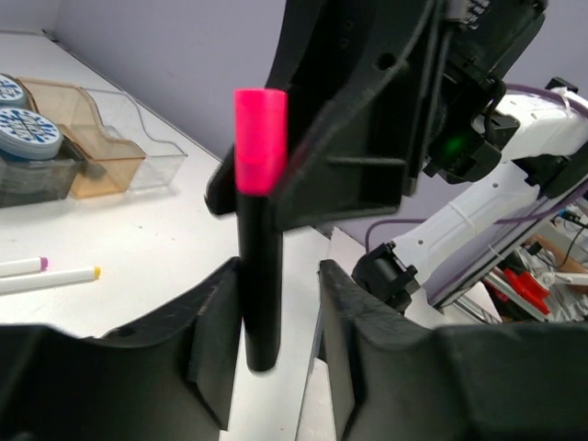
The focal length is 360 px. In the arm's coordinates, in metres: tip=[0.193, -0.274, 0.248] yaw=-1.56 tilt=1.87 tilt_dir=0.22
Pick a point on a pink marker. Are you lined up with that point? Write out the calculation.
Pink marker: at (38, 264)
Going straight down, the gripper lands at: (282, 264)
Gap right in the picture ≈ -0.142 m
Gap up in the picture ≈ 0.154 m
Picture right, in the arm's axes = (cos(yaw), sin(yaw)) = (cos(-1.56), sin(-1.56)) = (0.011, -1.000)
Picture up, in the arm's axes = (-sin(yaw), cos(yaw)) = (1.000, 0.011)
Move = gap right · picture right + gap up · picture up = -0.142 · (0.011, -1.000) + 0.154 · (1.000, 0.011) = (0.152, 0.144) m
New position = tip + move = (0.193, -0.274) + (0.152, 0.144) = (0.345, -0.130) m
Length of the move = √(0.152² + 0.144²) = 0.209 m
Lined up (within 0.02 m)? 0.209 ≥ 0.02, so no
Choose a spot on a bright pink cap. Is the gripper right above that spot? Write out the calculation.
Bright pink cap: at (260, 107)
Going straight down, the gripper lands at: (282, 264)
Gap right in the picture ≈ -0.039 m
Gap up in the picture ≈ -0.012 m (as if seen from straight overhead; perspective puts the point's pixel above the landing spot)
Picture right, in the arm's axes = (cos(yaw), sin(yaw)) = (cos(-1.56), sin(-1.56)) = (0.011, -1.000)
Picture up, in the arm's axes = (-sin(yaw), cos(yaw)) = (1.000, 0.011)
Move = gap right · picture right + gap up · picture up = -0.039 · (0.011, -1.000) + (-0.012) · (1.000, 0.011) = (-0.012, 0.039) m
New position = tip + move = (0.193, -0.274) + (-0.012, 0.039) = (0.181, -0.235) m
Length of the move = √((-0.012)² + 0.039²) = 0.041 m
Lined up (within 0.02 m)? 0.041 ≥ 0.02, so no
